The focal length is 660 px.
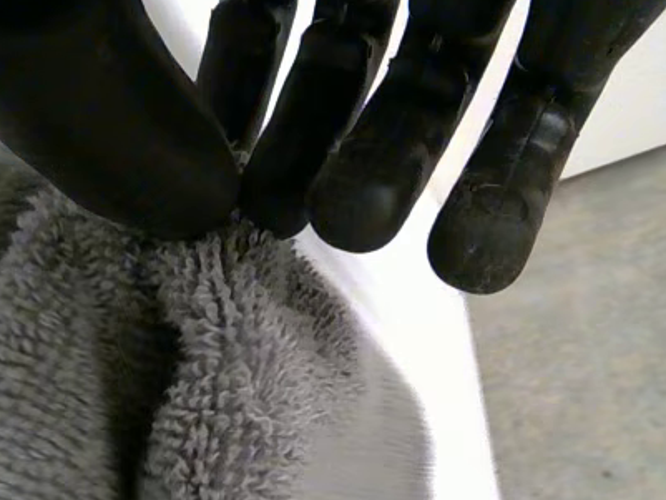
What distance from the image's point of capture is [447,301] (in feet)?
2.342

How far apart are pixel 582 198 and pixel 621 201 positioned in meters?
0.045

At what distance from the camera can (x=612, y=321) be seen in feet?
2.310

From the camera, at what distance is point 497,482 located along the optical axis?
0.652m

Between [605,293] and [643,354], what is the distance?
0.271 feet

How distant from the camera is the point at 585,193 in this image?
2.679ft

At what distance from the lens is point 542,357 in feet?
2.338

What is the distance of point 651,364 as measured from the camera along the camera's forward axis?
25.97 inches

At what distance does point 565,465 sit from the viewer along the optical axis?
63.6cm

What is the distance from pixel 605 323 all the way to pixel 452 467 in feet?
0.900

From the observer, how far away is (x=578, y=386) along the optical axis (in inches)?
26.69

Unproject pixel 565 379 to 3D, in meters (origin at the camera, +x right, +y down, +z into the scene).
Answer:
(0.237, 0.134, 0.688)

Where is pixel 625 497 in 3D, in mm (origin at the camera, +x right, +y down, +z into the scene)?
(261, 222, 596)

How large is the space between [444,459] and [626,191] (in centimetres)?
43.7

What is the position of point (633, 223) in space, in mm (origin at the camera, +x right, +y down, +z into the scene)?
(332, -28, 762)

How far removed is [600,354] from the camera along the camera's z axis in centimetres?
68.8

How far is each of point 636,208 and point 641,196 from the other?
0.68 inches
